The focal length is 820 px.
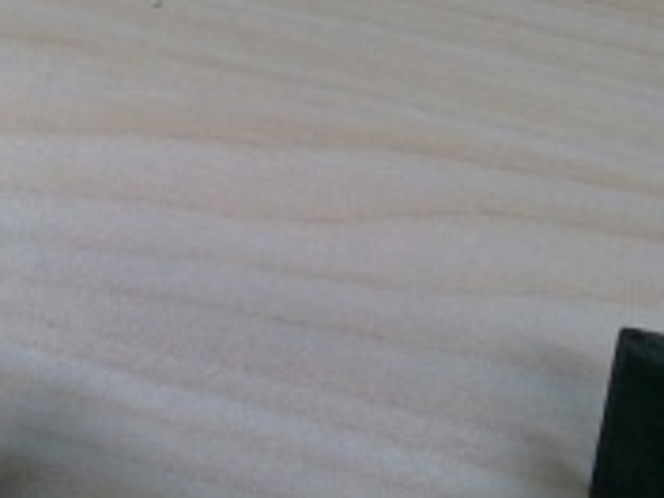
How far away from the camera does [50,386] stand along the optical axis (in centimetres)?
10.4

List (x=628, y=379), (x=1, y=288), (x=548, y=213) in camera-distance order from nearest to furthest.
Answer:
(x=628, y=379), (x=1, y=288), (x=548, y=213)

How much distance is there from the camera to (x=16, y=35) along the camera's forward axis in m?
0.139

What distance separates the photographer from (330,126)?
136 mm

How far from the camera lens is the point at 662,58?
154mm

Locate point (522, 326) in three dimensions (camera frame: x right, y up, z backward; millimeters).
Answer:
(26, -11, -119)

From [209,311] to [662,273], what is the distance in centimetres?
6.6

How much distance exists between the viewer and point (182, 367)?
0.108 m

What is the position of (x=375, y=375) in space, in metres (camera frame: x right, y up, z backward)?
(0.005, -0.017, -0.111)

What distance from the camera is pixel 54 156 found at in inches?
4.92

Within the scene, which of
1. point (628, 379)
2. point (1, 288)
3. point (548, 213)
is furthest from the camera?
point (548, 213)

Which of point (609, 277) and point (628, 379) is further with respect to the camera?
point (609, 277)

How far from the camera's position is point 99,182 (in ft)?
0.405

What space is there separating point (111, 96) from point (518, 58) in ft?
0.230

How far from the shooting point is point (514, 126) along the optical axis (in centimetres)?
14.1

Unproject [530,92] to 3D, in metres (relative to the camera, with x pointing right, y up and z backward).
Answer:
(0.032, 0.026, -0.145)

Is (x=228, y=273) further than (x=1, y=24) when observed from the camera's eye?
No

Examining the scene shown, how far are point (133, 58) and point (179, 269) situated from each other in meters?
0.044

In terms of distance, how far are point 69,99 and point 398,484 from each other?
8.0 cm

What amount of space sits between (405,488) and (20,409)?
5.0 cm

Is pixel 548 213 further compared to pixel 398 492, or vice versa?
pixel 548 213

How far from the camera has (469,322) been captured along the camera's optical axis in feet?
0.388

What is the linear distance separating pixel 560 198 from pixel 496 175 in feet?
0.033
